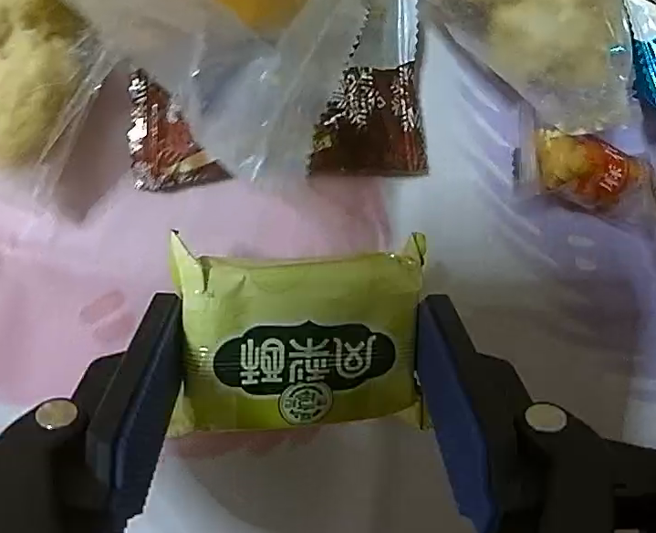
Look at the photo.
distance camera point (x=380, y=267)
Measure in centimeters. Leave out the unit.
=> 11.1
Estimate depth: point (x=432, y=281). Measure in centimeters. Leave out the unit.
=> 16.8
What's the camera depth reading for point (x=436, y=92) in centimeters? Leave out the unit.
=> 16.7
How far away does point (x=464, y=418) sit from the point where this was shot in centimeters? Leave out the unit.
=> 8.5
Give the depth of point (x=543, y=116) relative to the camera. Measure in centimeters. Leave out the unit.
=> 15.8
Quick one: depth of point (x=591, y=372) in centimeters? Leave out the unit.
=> 18.6
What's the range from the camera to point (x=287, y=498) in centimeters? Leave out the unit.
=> 15.8
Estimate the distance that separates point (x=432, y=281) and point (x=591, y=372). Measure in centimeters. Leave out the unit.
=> 7.6
